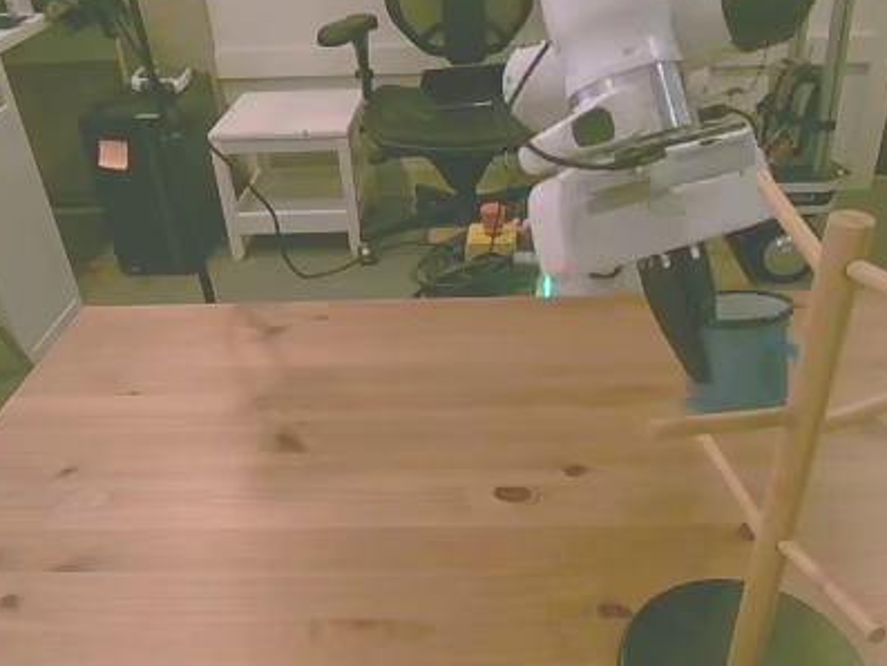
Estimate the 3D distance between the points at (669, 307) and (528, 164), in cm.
14.3
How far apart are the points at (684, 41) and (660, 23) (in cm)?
6.1
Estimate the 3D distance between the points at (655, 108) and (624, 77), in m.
0.030
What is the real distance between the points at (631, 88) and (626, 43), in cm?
3.1
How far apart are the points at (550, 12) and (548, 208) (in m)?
0.144
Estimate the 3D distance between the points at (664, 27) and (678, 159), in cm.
9.0
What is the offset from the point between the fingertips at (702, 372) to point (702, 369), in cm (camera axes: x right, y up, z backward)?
-0.4, 0.2, 1.3
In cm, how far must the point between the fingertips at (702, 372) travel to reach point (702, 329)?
3.3
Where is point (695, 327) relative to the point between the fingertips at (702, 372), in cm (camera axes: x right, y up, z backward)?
-0.8, 3.2, 1.4
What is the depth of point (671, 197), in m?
0.624
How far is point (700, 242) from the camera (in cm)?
64.0
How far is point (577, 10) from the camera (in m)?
0.597
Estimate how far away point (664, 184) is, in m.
0.625
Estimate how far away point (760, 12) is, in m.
0.622
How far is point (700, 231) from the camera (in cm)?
63.3
